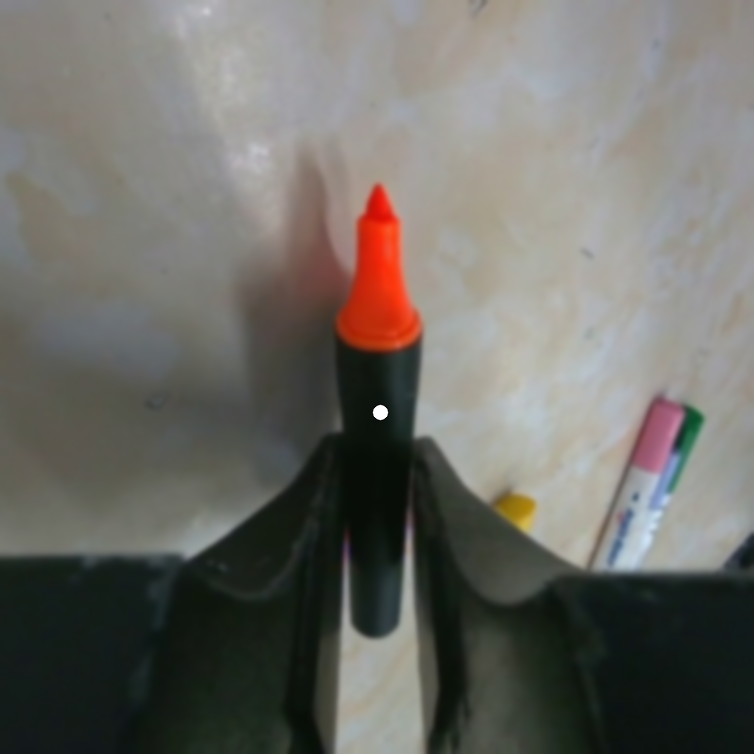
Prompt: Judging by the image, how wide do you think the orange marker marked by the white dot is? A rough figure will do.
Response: 14 mm

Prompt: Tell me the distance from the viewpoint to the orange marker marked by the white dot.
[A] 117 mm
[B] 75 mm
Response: A

